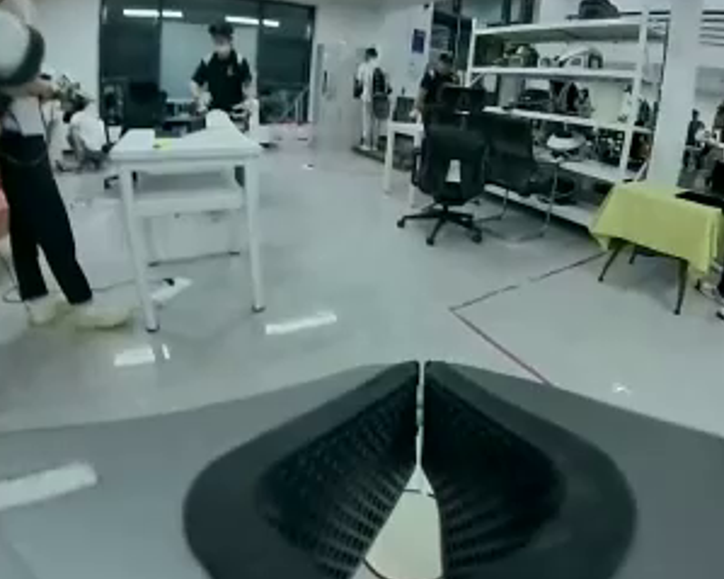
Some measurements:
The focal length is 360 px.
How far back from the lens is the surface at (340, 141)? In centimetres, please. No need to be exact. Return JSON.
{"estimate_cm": 585}
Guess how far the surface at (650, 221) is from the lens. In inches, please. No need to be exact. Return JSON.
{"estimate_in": 69}
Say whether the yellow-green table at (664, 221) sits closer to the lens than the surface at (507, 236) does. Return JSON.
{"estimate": true}
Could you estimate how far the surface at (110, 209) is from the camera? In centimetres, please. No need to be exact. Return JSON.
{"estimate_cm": 304}
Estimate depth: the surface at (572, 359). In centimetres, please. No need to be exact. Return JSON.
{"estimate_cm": 155}
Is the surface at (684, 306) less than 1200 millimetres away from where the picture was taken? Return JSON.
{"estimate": false}
